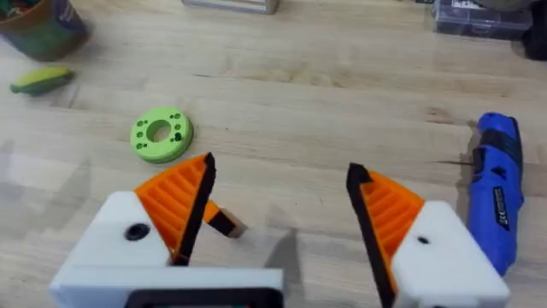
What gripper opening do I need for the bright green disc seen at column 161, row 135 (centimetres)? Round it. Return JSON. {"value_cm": 9}
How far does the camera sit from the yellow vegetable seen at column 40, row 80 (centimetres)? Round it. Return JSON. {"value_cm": 52}
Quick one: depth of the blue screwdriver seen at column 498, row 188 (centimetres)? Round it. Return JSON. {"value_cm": 35}
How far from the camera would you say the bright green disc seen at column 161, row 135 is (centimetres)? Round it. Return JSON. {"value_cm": 48}
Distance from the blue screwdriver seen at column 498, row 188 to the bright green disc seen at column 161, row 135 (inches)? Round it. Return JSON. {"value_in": 18}
